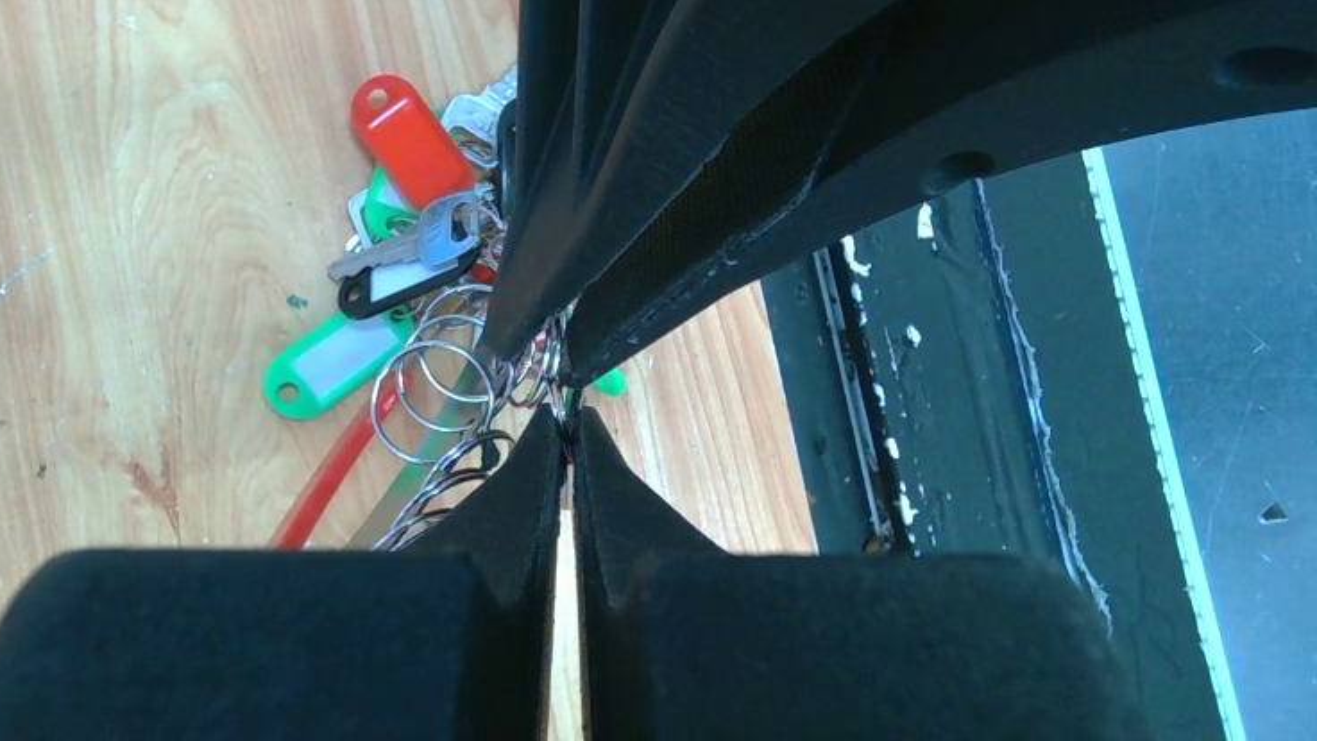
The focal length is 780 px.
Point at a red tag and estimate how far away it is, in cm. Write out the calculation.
Pixel: (403, 133)
Endpoints: (380, 162), (437, 121)
Apparent size = sqrt((437 - 380)^2 + (162 - 121)^2) = 70 px
Real size ≈ 2.2 cm
Depth = focal length * real size / apparent size = 780 * 2.2 / 70 = 24.5 cm
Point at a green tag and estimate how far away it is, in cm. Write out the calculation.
Pixel: (333, 360)
Endpoints: (270, 406), (399, 313)
Apparent size = sqrt((399 - 270)^2 + (406 - 313)^2) = 159 px
Real size ≈ 4.7 cm
Depth = focal length * real size / apparent size = 780 * 4.7 / 159 = 23.1 cm
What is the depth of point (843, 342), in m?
0.29
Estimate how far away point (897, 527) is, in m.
0.29
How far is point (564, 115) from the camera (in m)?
0.13
